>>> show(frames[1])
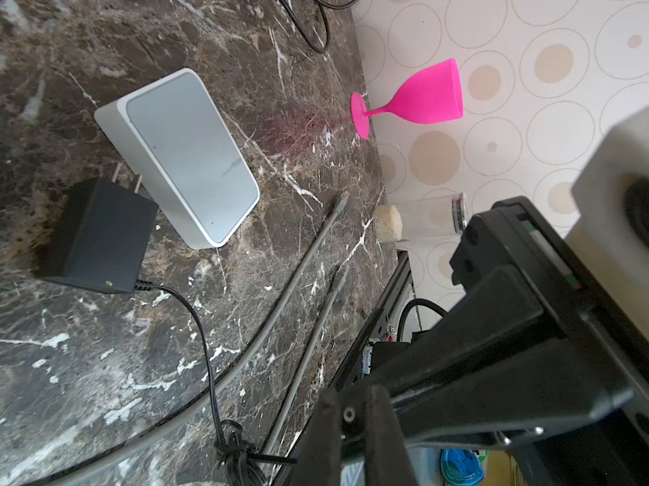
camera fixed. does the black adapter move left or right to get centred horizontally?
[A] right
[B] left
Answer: [A] right
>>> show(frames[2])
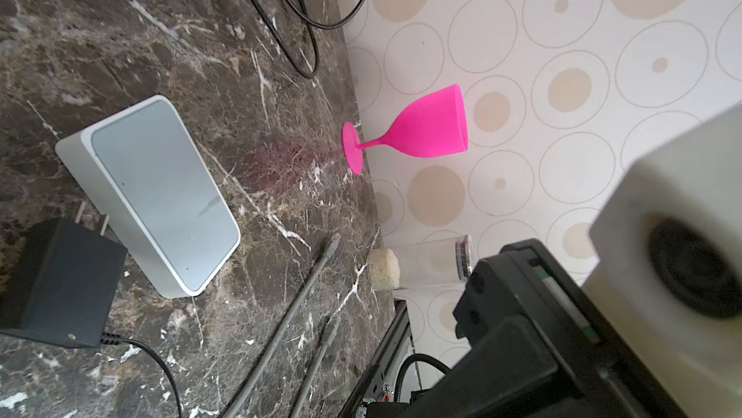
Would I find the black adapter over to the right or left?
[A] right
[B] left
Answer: [B] left
